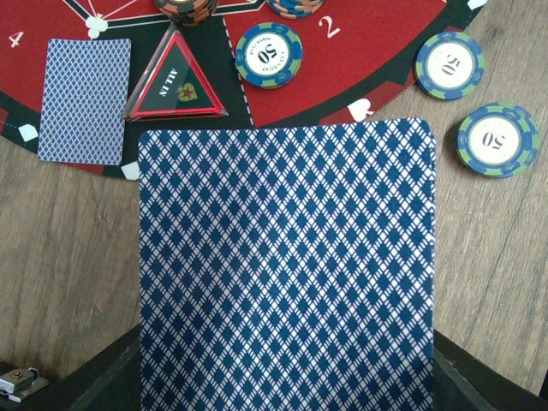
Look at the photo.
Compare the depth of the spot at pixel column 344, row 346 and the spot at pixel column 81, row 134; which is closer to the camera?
the spot at pixel column 344, row 346
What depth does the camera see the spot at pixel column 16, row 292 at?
233 mm
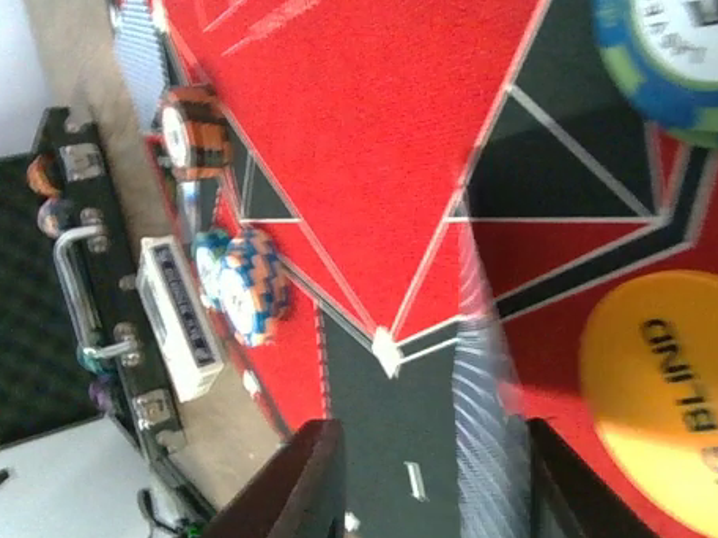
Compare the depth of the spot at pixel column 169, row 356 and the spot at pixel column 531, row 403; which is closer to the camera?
the spot at pixel column 531, row 403
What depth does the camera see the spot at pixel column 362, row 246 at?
190 mm
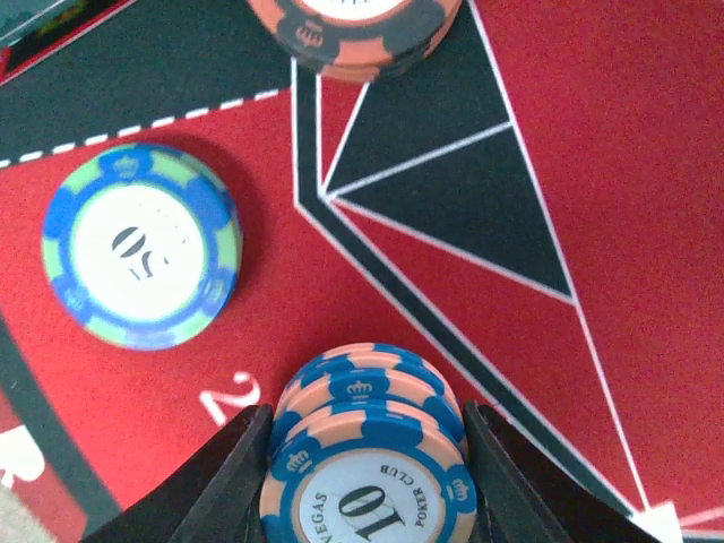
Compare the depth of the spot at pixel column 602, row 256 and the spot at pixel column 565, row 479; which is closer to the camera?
the spot at pixel column 565, row 479
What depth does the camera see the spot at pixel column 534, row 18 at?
86 mm
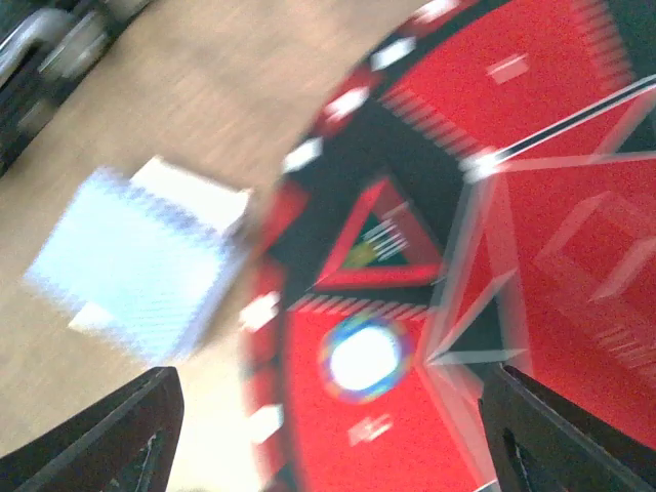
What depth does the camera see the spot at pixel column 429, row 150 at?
231 mm
